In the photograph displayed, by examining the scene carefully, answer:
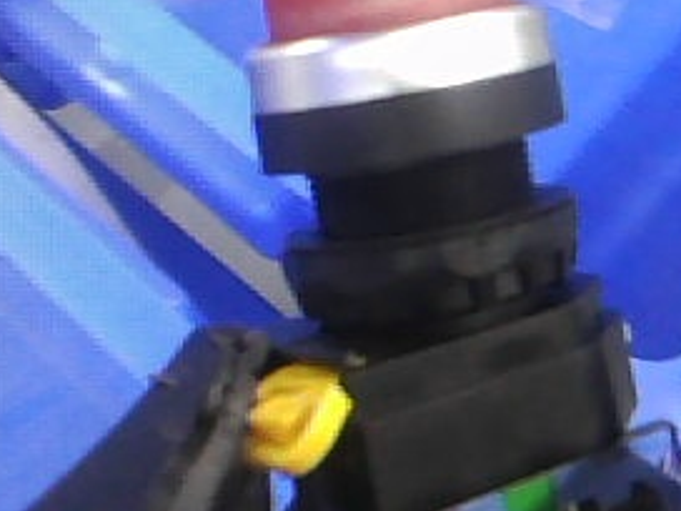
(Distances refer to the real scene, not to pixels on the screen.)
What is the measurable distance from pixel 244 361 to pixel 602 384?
0.031m

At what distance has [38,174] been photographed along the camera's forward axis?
0.915 feet

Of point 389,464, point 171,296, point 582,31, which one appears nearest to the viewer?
point 389,464

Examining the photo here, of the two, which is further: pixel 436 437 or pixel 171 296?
pixel 171 296

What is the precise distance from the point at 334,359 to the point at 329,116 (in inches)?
0.81

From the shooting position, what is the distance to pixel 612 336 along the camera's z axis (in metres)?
0.109

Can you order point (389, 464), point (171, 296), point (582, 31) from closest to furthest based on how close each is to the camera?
point (389, 464) < point (171, 296) < point (582, 31)

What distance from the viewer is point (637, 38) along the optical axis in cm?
46.9

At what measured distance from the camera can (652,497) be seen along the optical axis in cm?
11.1

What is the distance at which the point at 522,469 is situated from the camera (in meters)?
0.108

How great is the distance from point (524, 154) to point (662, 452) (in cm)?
3.0

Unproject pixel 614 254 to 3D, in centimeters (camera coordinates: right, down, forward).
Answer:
(9.9, 0.0, 43.7)

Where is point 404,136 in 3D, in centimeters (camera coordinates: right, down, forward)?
(0.5, -1.0, 10.3)

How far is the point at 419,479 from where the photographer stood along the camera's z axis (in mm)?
105

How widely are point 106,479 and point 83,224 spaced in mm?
189

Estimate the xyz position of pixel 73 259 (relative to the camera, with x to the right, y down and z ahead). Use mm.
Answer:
(-56, 0, 269)

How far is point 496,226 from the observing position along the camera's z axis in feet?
0.347

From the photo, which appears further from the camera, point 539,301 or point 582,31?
point 582,31

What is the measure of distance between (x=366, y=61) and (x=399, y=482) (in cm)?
3.5

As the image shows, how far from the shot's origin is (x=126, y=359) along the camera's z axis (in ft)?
0.858

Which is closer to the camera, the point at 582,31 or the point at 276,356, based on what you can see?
the point at 276,356

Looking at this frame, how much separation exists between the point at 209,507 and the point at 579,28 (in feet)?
1.339

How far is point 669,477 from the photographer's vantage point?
0.112 meters
